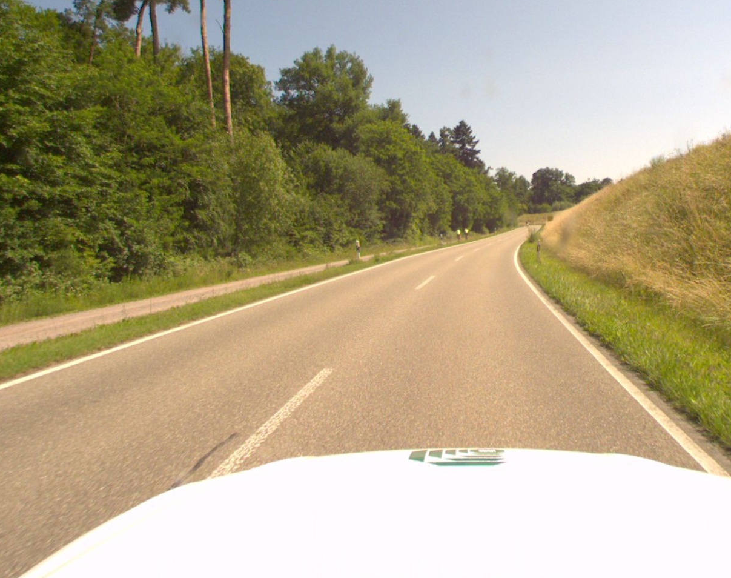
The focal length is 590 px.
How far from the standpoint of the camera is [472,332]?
28.0 ft

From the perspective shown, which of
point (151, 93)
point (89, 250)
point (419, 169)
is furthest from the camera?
point (419, 169)

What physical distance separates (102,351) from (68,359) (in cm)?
49

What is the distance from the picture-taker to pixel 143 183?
2472cm

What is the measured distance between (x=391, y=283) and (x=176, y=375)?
1018 centimetres

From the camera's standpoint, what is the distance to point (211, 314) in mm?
11214

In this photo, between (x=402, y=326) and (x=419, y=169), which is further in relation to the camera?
(x=419, y=169)

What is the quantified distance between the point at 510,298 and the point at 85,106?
1849 centimetres

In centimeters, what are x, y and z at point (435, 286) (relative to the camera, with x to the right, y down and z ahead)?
(192, -7, 1535)

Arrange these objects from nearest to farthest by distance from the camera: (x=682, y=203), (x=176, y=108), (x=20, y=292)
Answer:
1. (x=682, y=203)
2. (x=20, y=292)
3. (x=176, y=108)

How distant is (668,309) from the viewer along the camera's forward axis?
9.14 metres

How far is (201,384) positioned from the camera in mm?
6238

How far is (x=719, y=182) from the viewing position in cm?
1483

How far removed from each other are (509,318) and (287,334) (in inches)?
144

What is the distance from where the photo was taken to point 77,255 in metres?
19.7

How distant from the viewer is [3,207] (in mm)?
17526

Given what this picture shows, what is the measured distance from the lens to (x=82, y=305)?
18240mm

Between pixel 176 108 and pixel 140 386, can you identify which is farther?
pixel 176 108

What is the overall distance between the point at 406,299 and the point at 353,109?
6817 centimetres

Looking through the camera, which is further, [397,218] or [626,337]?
[397,218]

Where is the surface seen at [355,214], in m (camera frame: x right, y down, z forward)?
(-0.53, -6.41, 50.86)

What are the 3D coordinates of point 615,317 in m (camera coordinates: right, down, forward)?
(3.66, 0.42, 8.18)

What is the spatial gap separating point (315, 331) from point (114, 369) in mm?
2915
